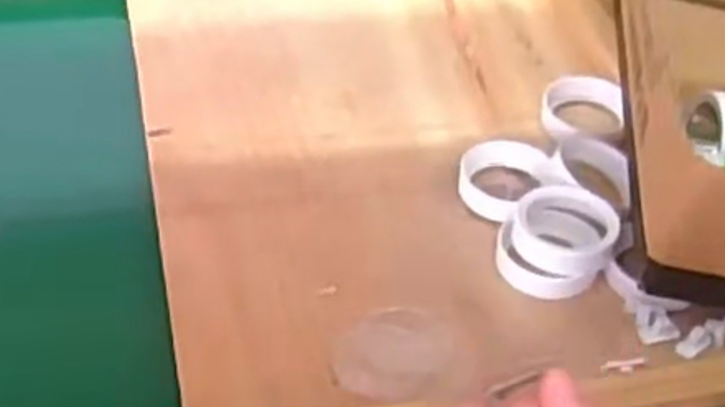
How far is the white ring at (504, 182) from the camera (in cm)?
59.0
